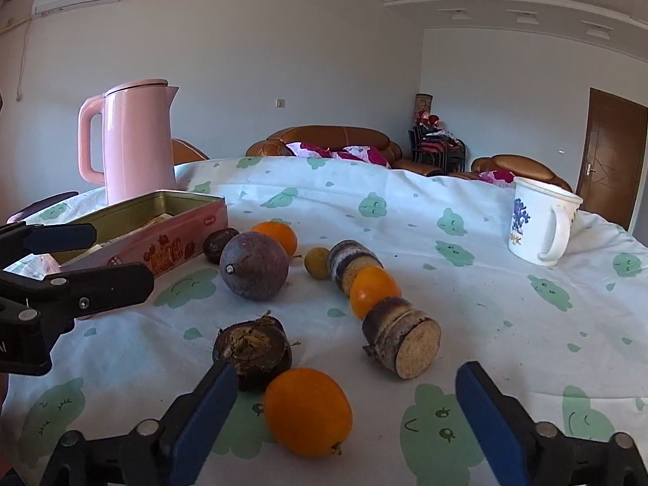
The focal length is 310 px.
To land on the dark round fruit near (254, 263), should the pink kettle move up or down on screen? Down.
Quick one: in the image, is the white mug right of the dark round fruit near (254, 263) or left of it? Right.
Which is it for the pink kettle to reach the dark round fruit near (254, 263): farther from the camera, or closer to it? Closer.
